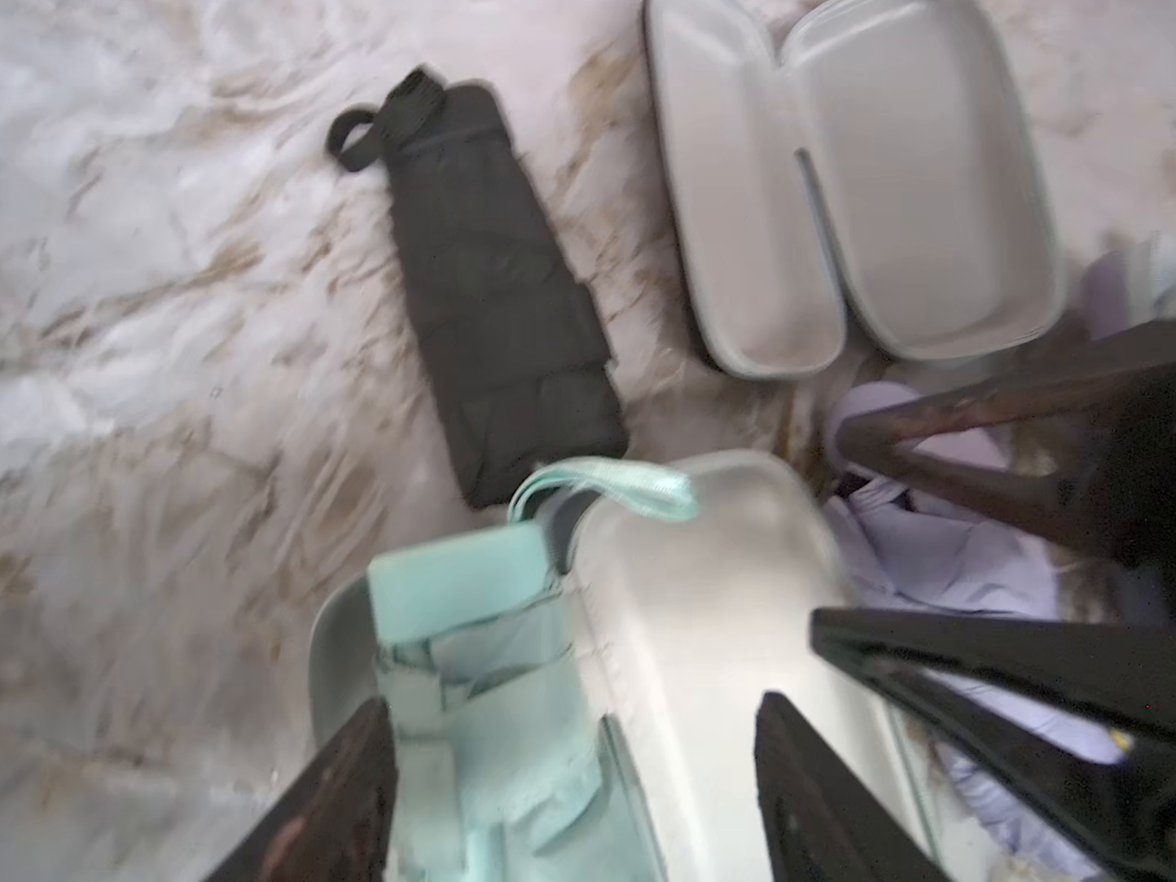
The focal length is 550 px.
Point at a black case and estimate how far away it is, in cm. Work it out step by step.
Position in the image: (515, 347)
Opposite edges: (407, 307), (559, 247)
Size in the image = √((559 − 407)² + (307 − 247)²) = 163 px
Physical size ≈ 5.9 cm
Distance from the camera = focal length × physical size / size in the image = 550 × 5.9 / 163 = 19.9 cm
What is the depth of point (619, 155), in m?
0.258
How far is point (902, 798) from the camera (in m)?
0.169
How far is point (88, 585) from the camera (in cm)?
18.1
